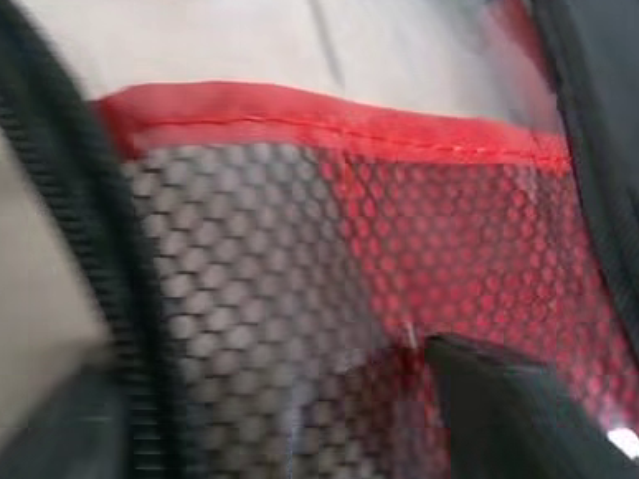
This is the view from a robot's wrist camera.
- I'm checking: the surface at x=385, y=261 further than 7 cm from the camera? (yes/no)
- yes
